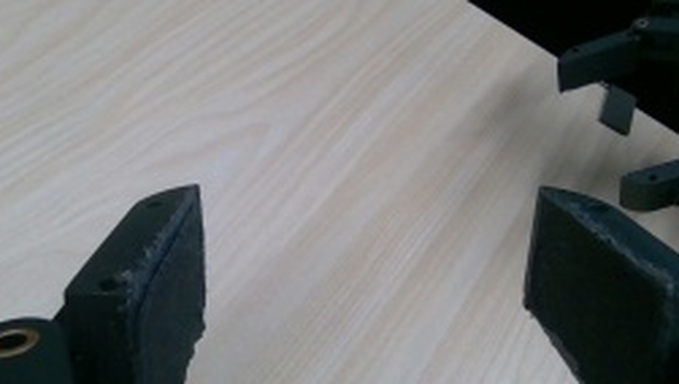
1. Under 12 inches from the camera, the spot at 585,106?
Nope.
2. The spot at 55,125 is how far from the spot at 463,163, in inches?
Roughly 8.3 inches.
3. For the spot at 390,282 and the spot at 380,82, which is farther from the camera?
The spot at 380,82.
4. I'm trying to figure out if the spot at 463,163 or the spot at 271,306 is closer to the camera. Which?
The spot at 271,306.
5. How far are the spot at 271,306 and the spot at 390,282 from each other, in inches?
Roughly 2.3 inches.
